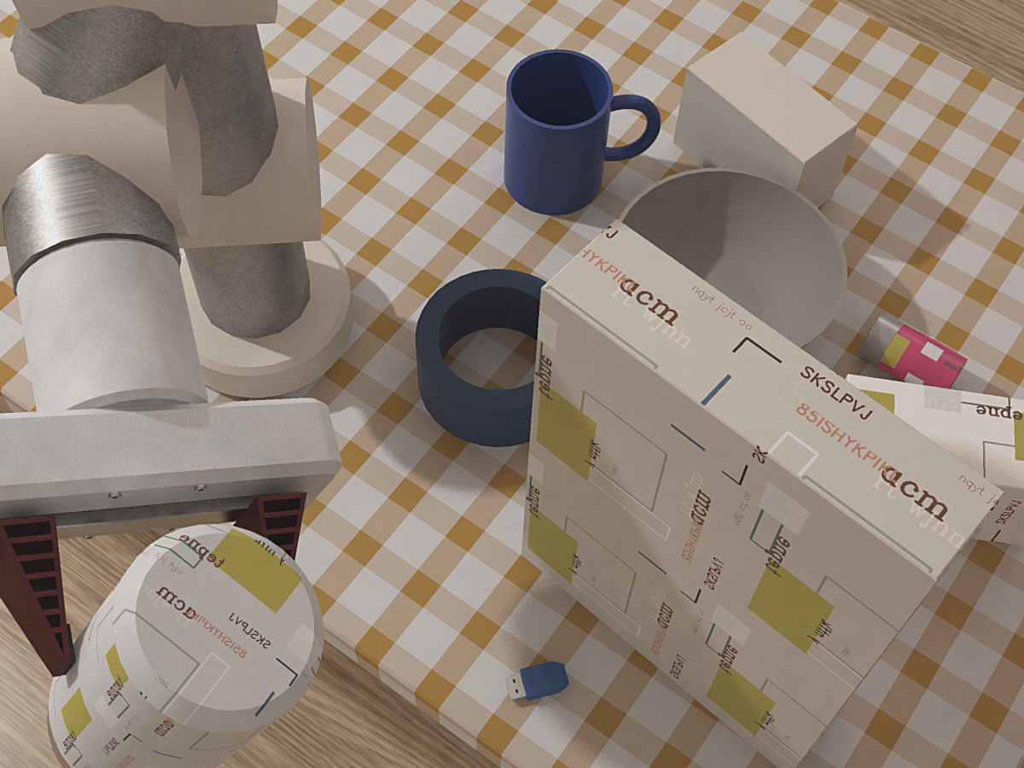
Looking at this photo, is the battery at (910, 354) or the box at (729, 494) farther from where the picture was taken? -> the battery
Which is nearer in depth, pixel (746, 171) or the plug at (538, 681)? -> the plug at (538, 681)
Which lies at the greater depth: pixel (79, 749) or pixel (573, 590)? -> pixel (573, 590)
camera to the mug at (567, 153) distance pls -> 90.1 cm
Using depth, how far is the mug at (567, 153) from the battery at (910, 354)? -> 25.7 cm
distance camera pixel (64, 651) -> 49.7 cm
